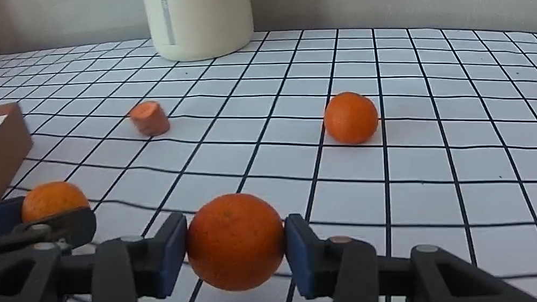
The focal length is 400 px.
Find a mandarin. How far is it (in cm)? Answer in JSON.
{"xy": [235, 238], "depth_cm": 11.7}
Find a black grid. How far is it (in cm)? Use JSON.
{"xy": [524, 154], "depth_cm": 23.5}
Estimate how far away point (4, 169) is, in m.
0.293
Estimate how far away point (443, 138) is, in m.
0.270
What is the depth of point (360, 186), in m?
0.242
